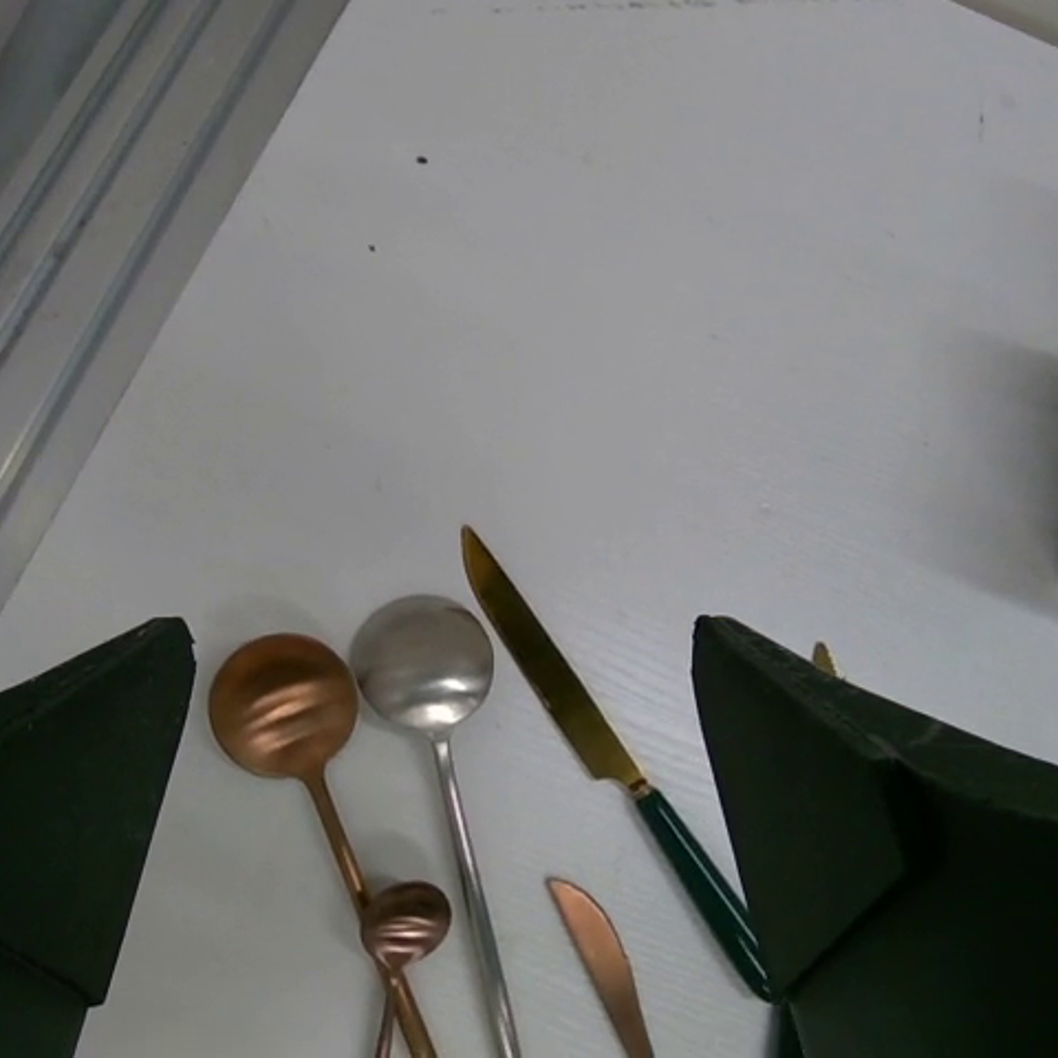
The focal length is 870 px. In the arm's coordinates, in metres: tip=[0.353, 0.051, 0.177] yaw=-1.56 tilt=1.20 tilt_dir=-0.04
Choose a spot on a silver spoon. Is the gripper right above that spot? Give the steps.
Silver spoon: at (422, 655)
Going straight down, the gripper lands at: (396, 724)
Offset right in the image ≈ 0.008 m
Offset up in the image ≈ 0.024 m
Image right, in the arm's axes = (cos(yaw), sin(yaw)) = (cos(-1.56), sin(-1.56)) = (0.011, -1.000)
Image up, in the arm's axes = (-sin(yaw), cos(yaw)) = (1.000, 0.011)
Move = offset right * image right + offset up * image up = 0.008 * (0.011, -1.000) + 0.024 * (1.000, 0.011) = (0.024, -0.008) m
New position = tip + move = (0.353, 0.051) + (0.024, -0.008) = (0.377, 0.043) m
Length of the move = sqrt(0.024^2 + (-0.008)^2) = 0.025 m
Lined up (within 0.02 m)? 0.025 >= 0.02, so no
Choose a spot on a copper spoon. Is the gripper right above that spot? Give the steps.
Copper spoon: at (283, 706)
Going straight down, the gripper lands at: (396, 724)
Offset right in the image ≈ -0.038 m
Offset up in the image ≈ 0.004 m
Image right, in the arm's axes = (cos(yaw), sin(yaw)) = (cos(-1.56), sin(-1.56)) = (0.011, -1.000)
Image up, in the arm's axes = (-sin(yaw), cos(yaw)) = (1.000, 0.011)
Move = offset right * image right + offset up * image up = -0.038 * (0.011, -1.000) + 0.004 * (1.000, 0.011) = (0.004, 0.038) m
New position = tip + move = (0.353, 0.051) + (0.004, 0.038) = (0.357, 0.089) m
Length of the move = sqrt(0.004^2 + 0.038^2) = 0.038 m
Lined up (within 0.02 m)? 0.038 >= 0.02, so no
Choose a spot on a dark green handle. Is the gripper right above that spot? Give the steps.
Dark green handle: at (699, 876)
Going straight down, the gripper lands at: (396, 724)
Offset right in the image ≈ 0.107 m
Offset up in the image ≈ -0.050 m
Image right, in the arm's axes = (cos(yaw), sin(yaw)) = (cos(-1.56), sin(-1.56)) = (0.011, -1.000)
Image up, in the arm's axes = (-sin(yaw), cos(yaw)) = (1.000, 0.011)
Move = offset right * image right + offset up * image up = 0.107 * (0.011, -1.000) + (-0.050) * (1.000, 0.011) = (-0.049, -0.108) m
New position = tip + move = (0.353, 0.051) + (-0.049, -0.108) = (0.304, -0.057) m
Length of the move = sqrt((-0.049)^2 + (-0.108)^2) = 0.119 m
Lined up (within 0.02 m)? 0.119 >= 0.02, so no
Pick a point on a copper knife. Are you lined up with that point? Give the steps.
Copper knife: at (587, 924)
Going straight down, the gripper lands at: (396, 724)
Offset right in the image ≈ 0.067 m
Offset up in the image ≈ -0.066 m
Image right, in the arm's axes = (cos(yaw), sin(yaw)) = (cos(-1.56), sin(-1.56)) = (0.011, -1.000)
Image up, in the arm's axes = (-sin(yaw), cos(yaw)) = (1.000, 0.011)
Move = offset right * image right + offset up * image up = 0.067 * (0.011, -1.000) + (-0.066) * (1.000, 0.011) = (-0.065, -0.068) m
New position = tip + move = (0.353, 0.051) + (-0.065, -0.068) = (0.288, -0.017) m
Length of the move = sqrt((-0.065)^2 + (-0.068)^2) = 0.094 m
Lined up (within 0.02 m)? 0.094 >= 0.02, so no
